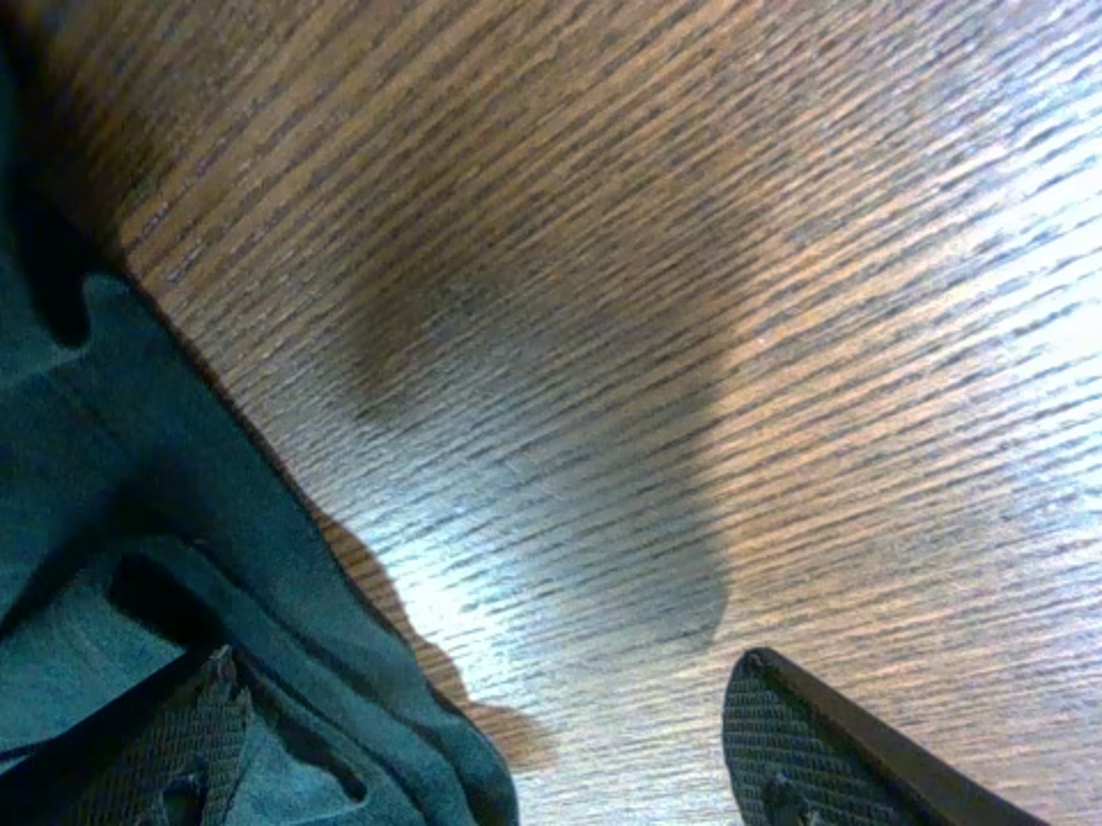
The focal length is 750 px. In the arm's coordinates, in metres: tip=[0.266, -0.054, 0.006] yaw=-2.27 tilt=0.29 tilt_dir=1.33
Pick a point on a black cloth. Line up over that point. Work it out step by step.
Black cloth: pixel (12, 471)
Going straight down, the gripper lands at: (512, 588)
Gap right in the image ~ -0.080 m
Gap up in the image ~ 0.010 m
Image right, in the arm's axes = (cos(yaw), sin(yaw)) = (cos(-2.27), sin(-2.27)) = (-0.644, -0.765)
Image up, in the arm's axes = (-sin(yaw), cos(yaw)) = (0.765, -0.644)
Move = gap right * image right + gap up * image up = -0.080 * (-0.644, -0.765) + 0.010 * (0.765, -0.644) = (0.059, 0.055) m
Goal = tip + move = (0.266, -0.054) + (0.059, 0.055) = (0.325, 0.001) m
Length of the move = sqrt(0.059**2 + 0.055**2) = 0.081 m
Lined up to begin with (within 0.02 m)? 0.081 >= 0.02, so no
